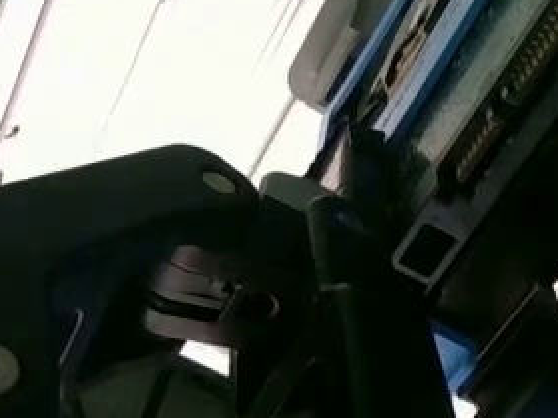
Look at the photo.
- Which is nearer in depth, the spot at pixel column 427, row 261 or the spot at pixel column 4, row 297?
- the spot at pixel column 4, row 297
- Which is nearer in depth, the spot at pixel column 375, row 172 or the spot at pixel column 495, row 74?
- the spot at pixel column 495, row 74
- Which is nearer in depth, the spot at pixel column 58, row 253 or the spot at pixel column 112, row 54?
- the spot at pixel column 58, row 253
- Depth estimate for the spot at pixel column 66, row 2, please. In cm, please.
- 33.1cm
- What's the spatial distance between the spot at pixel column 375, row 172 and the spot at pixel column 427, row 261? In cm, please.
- 3.0cm
